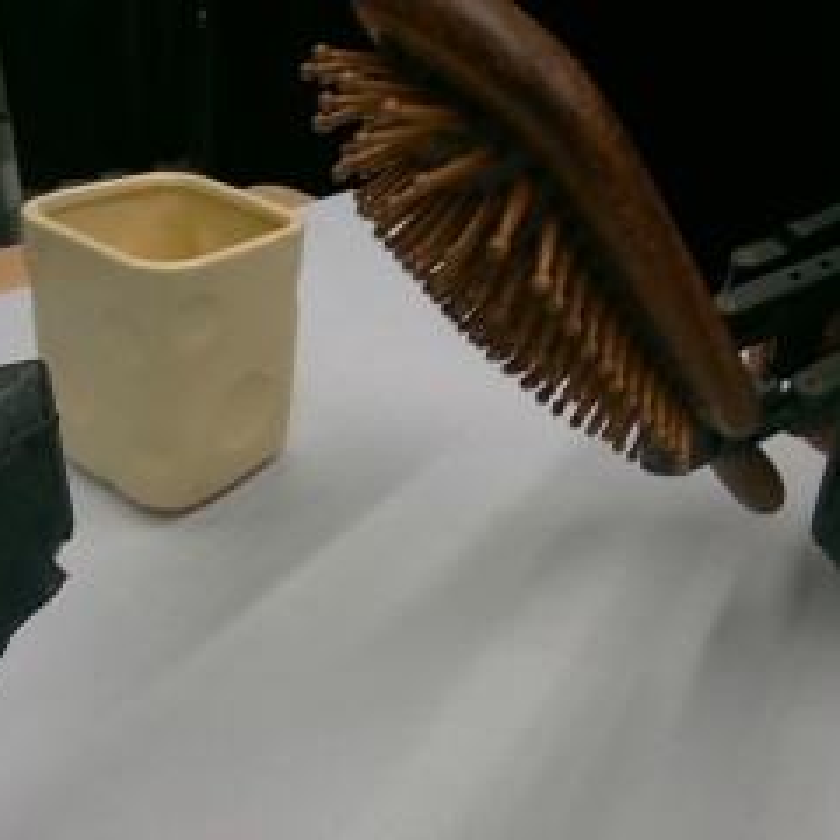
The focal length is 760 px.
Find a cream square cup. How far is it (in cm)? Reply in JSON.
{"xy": [169, 379], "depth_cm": 26.1}
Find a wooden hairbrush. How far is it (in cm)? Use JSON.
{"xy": [498, 141], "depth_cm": 15.3}
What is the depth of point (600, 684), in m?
0.26
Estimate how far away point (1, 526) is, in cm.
7.6
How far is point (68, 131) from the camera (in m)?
2.07
